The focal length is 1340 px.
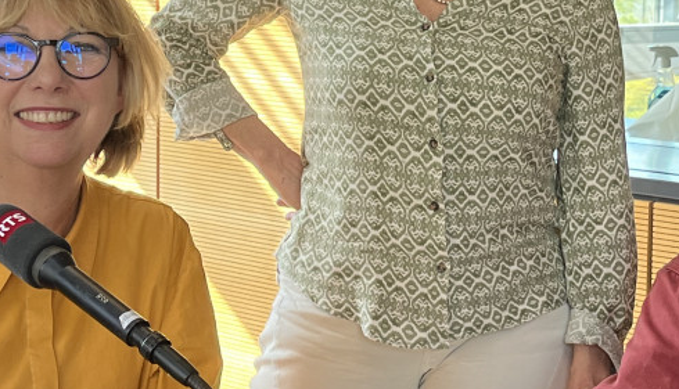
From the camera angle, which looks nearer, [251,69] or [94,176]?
[94,176]

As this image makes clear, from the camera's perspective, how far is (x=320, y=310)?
2.06m

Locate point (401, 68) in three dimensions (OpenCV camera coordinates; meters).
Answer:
(0.09, -0.19, 1.98)

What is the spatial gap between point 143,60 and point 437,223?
52 centimetres

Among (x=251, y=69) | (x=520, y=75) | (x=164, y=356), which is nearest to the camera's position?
(x=164, y=356)

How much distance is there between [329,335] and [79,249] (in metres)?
0.51

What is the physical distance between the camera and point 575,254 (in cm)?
200

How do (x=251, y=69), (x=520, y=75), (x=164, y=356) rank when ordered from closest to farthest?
(x=164, y=356), (x=520, y=75), (x=251, y=69)

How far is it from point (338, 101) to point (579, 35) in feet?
1.23

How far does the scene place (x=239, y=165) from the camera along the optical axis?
3.64m

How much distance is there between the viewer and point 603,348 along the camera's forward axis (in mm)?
1991

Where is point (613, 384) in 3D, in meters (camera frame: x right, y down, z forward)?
(0.34, 0.24, 1.67)

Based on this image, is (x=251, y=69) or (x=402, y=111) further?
(x=251, y=69)

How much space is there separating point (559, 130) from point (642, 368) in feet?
1.63

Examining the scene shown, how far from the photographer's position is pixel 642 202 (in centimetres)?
304

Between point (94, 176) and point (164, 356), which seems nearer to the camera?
point (164, 356)

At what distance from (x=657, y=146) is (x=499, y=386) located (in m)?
1.52

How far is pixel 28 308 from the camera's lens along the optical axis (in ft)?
5.13

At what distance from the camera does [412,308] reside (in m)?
1.98

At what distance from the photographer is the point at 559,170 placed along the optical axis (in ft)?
6.71

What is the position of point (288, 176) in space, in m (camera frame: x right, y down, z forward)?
(-0.08, -0.03, 2.27)

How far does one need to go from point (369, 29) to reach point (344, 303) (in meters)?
0.42

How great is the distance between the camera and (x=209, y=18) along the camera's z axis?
220cm
